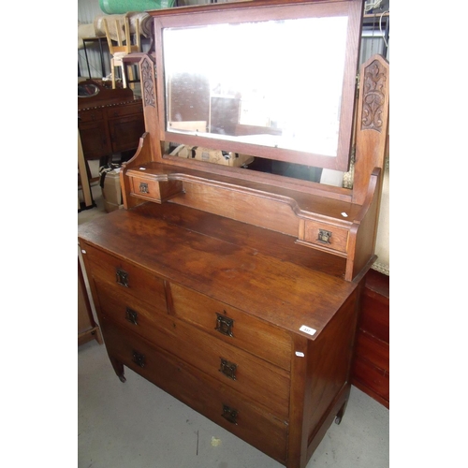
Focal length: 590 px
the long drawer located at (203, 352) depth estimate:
220.1 cm
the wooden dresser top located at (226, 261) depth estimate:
214.5 cm
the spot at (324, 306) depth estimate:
190.0 cm
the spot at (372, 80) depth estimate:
191.2 cm
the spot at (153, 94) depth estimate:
247.6 cm
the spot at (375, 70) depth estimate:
189.7 cm
